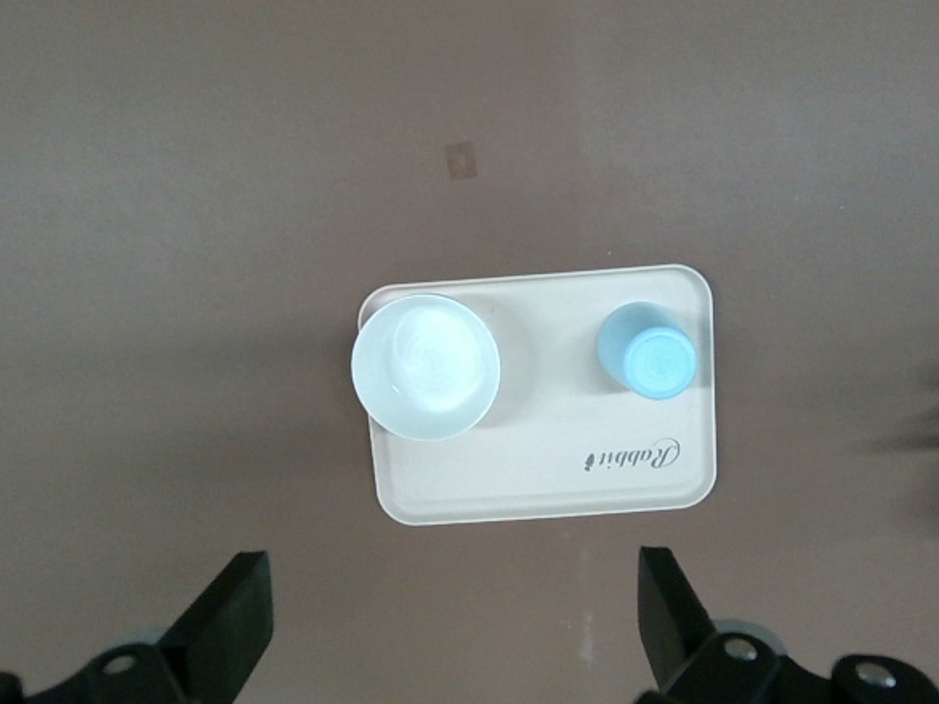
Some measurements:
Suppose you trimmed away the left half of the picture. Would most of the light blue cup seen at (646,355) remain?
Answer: Yes.
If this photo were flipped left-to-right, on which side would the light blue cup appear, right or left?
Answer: Left.
